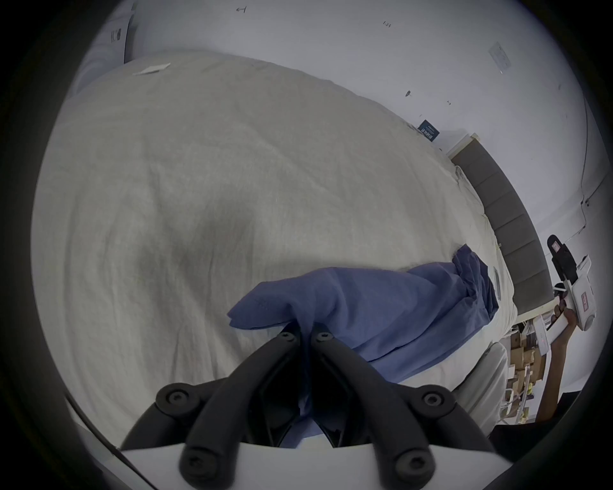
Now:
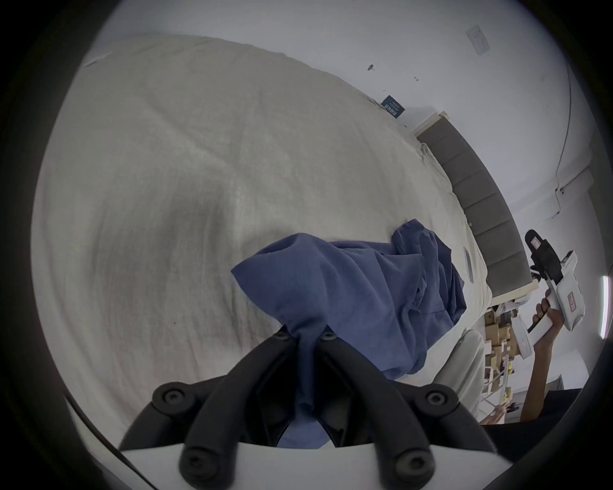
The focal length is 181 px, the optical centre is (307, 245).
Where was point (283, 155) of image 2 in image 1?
[370, 194]
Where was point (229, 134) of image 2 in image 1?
[333, 174]
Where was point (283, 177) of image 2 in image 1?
[374, 212]
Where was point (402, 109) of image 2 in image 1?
[437, 132]
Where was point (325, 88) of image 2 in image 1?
[376, 121]
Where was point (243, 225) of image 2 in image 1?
[359, 247]
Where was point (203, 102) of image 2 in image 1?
[303, 140]
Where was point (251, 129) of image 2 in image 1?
[345, 170]
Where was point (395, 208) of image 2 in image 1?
[440, 234]
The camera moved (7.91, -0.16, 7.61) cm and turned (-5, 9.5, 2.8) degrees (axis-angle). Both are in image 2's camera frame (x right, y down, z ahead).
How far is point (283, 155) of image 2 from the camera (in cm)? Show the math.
Match in image 1: (370, 194)
Lens distortion: too large to triangulate
Estimated depth ~ 19.8 cm
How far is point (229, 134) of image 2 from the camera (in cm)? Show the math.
Match in image 1: (333, 174)
Lens distortion: too large to triangulate
Estimated depth ~ 16.6 cm
